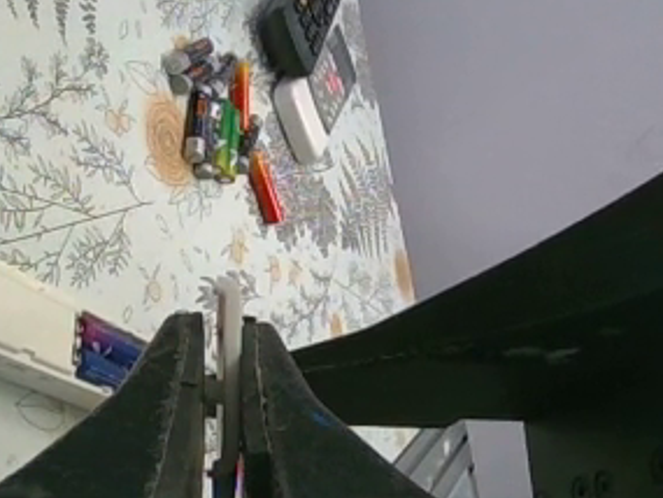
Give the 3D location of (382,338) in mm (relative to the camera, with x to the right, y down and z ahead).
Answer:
(9, 16, 171)

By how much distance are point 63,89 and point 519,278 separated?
249mm

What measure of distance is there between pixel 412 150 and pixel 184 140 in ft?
1.32

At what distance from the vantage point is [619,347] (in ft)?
0.56

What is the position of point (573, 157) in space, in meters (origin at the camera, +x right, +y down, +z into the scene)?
(0.198, -0.076, 0.779)

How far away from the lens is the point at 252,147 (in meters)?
0.50

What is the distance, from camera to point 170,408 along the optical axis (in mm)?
100

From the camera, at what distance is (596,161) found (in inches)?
30.45

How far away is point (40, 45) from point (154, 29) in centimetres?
9.6

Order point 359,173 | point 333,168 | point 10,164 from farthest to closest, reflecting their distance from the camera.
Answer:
point 359,173 > point 333,168 > point 10,164

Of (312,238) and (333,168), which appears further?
(333,168)

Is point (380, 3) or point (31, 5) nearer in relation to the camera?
point (31, 5)

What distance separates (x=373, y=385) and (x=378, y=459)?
0.09 meters

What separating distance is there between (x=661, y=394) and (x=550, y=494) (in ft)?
0.14

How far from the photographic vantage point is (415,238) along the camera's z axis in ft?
2.72

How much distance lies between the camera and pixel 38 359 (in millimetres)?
285

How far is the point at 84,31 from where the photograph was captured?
14.93 inches

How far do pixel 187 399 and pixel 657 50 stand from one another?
28.18 inches

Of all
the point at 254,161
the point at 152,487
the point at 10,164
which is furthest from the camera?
the point at 254,161

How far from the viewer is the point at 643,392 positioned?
179 millimetres

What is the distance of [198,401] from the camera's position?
12.1 cm

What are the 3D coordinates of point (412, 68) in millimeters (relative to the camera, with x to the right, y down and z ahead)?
(70, -159, 814)

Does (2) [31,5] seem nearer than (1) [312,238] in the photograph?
Yes
